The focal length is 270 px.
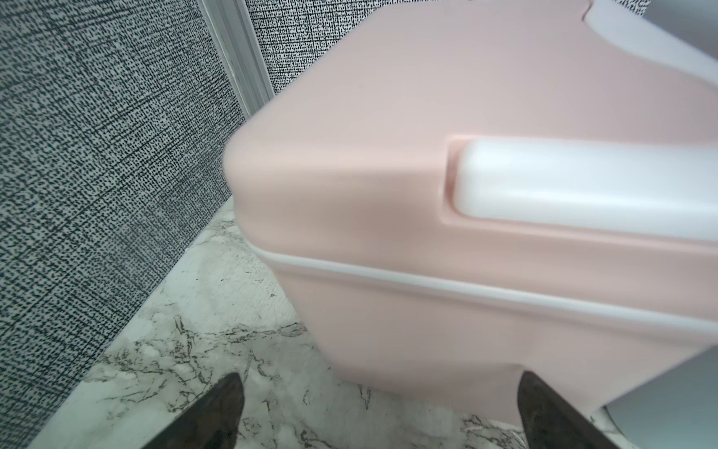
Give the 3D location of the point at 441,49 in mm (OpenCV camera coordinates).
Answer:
(32, -62, 104)

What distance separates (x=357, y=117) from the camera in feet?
0.243

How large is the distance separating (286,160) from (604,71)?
0.092m

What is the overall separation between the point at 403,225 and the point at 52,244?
0.297 m

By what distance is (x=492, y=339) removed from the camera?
0.088 metres

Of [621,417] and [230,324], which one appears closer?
[621,417]

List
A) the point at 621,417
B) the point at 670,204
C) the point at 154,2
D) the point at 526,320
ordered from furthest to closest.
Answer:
the point at 154,2, the point at 621,417, the point at 526,320, the point at 670,204

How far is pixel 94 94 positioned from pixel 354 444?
1.105 ft

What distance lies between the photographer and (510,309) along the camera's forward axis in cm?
7.4

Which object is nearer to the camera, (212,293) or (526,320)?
(526,320)

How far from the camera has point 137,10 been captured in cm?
29.0

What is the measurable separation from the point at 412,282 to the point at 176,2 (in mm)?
421

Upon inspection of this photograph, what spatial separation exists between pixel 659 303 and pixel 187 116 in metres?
0.420

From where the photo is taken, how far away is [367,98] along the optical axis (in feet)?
0.267

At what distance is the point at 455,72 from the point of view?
85mm

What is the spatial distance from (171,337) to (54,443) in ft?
0.246

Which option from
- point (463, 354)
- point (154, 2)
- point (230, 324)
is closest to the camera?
point (463, 354)

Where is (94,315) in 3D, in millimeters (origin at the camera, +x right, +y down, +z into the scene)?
(-220, 71, 239)

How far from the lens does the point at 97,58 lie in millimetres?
257

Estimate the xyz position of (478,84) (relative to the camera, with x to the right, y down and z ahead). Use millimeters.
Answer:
(35, -38, 78)

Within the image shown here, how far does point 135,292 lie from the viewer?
268 mm

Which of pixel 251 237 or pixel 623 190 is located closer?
pixel 623 190

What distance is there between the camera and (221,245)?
29.4cm
